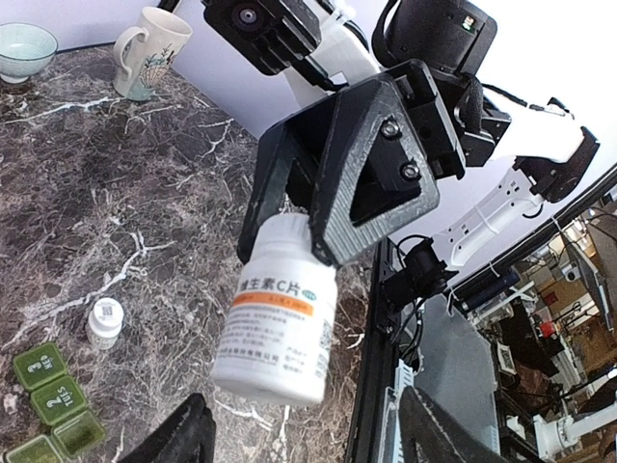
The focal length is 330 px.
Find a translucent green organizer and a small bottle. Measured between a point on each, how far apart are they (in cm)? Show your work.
Translucent green organizer: pixel (40, 366), depth ≈ 18.0 cm
Small bottle: pixel (273, 352), depth ≈ 8.0 cm
Offset in the image plane ≈ 20.1 cm
Depth offset = 18.0 − 8.0 = 10.0 cm
Straight-line distance = √(offset in the image plane² + depth offset²) = √(20.1² + 10.0²) = 22.5 cm
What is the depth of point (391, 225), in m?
0.126
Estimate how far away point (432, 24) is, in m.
0.164
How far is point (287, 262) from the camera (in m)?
0.097
